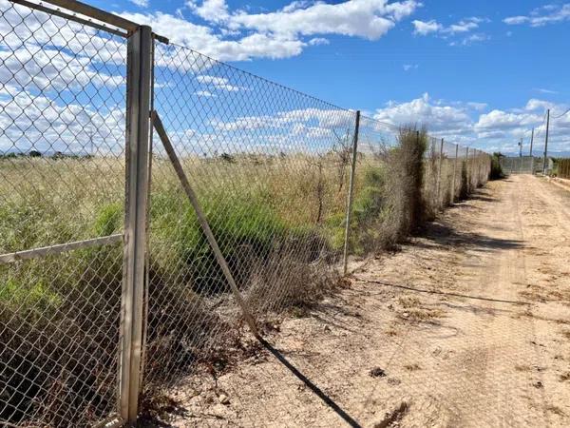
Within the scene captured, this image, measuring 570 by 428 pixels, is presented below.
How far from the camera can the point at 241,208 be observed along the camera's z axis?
186 inches

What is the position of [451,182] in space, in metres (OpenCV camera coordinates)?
(6.08, -1.16, 17.72)

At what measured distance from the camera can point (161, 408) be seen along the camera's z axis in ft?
10.6

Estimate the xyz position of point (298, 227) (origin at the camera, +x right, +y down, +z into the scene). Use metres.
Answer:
(0.16, 0.16, 5.68)

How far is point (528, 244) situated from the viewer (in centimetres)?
1049

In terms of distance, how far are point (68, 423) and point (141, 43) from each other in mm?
2313

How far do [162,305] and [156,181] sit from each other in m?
1.46

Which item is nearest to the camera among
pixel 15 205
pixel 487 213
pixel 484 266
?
pixel 15 205

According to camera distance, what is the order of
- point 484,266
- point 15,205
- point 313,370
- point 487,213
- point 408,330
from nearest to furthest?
point 15,205, point 313,370, point 408,330, point 484,266, point 487,213

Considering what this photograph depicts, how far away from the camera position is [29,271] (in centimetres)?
364

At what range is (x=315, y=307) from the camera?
5.57 m

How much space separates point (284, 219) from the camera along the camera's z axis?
538cm

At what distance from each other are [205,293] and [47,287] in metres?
1.74

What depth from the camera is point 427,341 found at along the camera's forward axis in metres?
4.76

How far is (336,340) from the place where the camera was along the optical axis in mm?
4719

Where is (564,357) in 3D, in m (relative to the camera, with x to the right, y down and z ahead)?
(2.57, 1.31, 4.47)

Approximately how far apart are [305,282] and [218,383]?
2.17m

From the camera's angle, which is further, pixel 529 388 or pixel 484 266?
pixel 484 266

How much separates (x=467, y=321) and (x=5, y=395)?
445 cm

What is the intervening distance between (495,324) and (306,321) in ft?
6.86

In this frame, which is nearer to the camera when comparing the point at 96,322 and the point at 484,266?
the point at 96,322

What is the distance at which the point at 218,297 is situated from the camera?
17.2 feet
